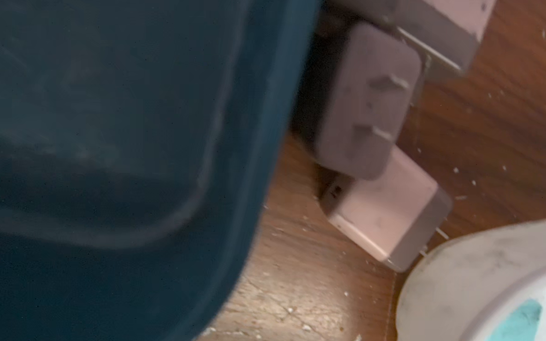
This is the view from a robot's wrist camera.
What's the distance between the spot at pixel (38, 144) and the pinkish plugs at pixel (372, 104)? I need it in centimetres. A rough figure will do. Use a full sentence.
The distance separating the spot at pixel (38, 144) and the pinkish plugs at pixel (372, 104) is roughly 12 centimeters.
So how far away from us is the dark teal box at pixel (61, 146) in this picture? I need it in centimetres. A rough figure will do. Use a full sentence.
Seen from the camera, the dark teal box at pixel (61, 146) lies at a depth of 13 centimeters.
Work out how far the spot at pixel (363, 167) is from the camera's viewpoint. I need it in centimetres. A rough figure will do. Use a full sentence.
As far as I can tell, the spot at pixel (363, 167) is 10 centimeters from the camera.
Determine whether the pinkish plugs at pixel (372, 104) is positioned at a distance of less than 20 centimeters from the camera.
yes
